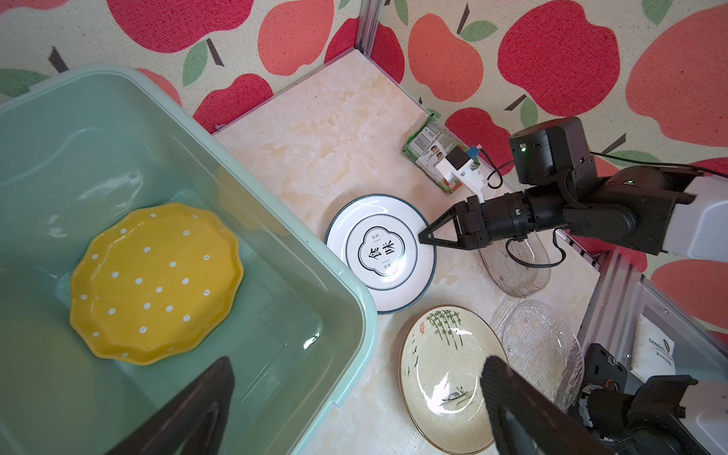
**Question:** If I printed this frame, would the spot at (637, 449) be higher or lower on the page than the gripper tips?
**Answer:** Lower.

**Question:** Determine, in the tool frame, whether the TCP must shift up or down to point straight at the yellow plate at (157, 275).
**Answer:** Down.

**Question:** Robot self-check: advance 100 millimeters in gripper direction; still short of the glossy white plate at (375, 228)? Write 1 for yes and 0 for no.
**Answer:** 1

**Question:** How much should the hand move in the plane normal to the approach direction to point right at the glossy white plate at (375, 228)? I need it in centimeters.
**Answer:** Right by 3.4 centimeters, down by 11.2 centimeters.

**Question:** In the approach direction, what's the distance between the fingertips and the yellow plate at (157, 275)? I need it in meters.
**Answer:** 0.222 meters.

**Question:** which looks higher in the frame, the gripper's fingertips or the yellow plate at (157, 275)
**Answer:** The yellow plate at (157, 275).

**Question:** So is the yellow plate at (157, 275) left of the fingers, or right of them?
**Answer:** Left.

